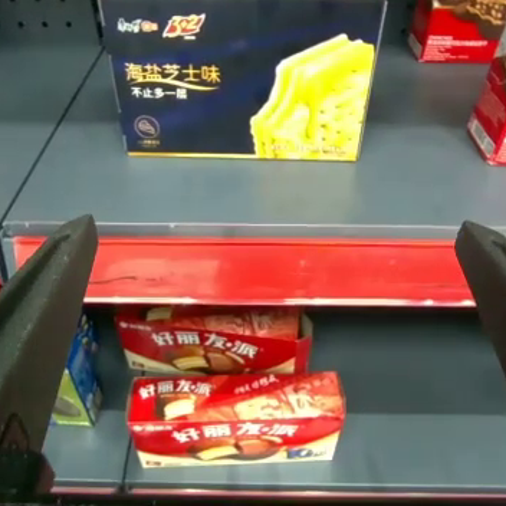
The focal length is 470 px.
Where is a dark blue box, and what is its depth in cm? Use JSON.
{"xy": [242, 72], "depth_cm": 29.3}
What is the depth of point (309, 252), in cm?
28.8
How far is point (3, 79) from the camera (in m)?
0.425
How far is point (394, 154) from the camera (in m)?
0.339
